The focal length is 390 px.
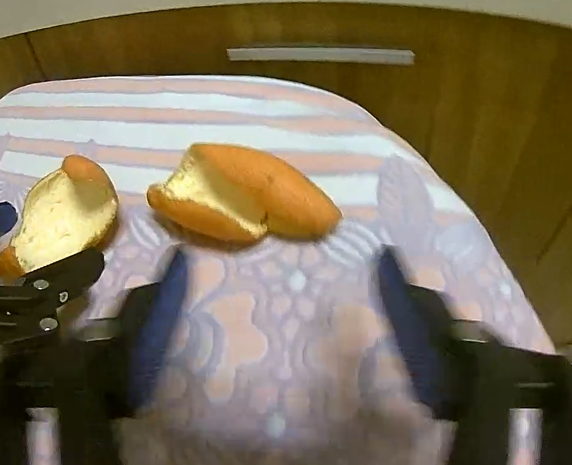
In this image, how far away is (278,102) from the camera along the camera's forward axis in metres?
0.244

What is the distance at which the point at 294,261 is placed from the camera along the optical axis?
0.183 m

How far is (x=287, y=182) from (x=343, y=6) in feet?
0.505

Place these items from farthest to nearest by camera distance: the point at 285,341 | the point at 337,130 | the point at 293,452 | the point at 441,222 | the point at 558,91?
1. the point at 558,91
2. the point at 337,130
3. the point at 441,222
4. the point at 285,341
5. the point at 293,452

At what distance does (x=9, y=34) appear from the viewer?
0.279 metres

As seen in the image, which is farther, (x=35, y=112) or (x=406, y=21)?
(x=35, y=112)

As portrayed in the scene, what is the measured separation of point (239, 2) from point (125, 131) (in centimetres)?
12.1

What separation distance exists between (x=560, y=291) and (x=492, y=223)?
0.257 metres

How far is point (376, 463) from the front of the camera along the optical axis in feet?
0.425

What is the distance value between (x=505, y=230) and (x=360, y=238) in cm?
32.3

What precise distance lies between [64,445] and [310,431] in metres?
0.106

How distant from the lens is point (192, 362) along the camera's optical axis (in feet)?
0.528

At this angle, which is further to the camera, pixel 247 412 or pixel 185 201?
pixel 185 201

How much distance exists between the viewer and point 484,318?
155mm

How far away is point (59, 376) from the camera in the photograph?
0.071m

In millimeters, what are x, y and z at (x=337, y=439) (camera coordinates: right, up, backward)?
(20, -83, -137)

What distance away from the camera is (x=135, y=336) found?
0.293 feet

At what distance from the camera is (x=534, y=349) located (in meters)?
0.147

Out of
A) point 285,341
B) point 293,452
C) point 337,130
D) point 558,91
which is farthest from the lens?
point 558,91

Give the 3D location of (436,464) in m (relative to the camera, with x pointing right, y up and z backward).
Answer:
(0.056, -0.093, -0.124)

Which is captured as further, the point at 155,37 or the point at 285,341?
the point at 155,37

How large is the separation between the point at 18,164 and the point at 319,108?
22.4 cm

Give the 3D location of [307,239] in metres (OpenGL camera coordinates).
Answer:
(0.010, -0.003, -0.189)
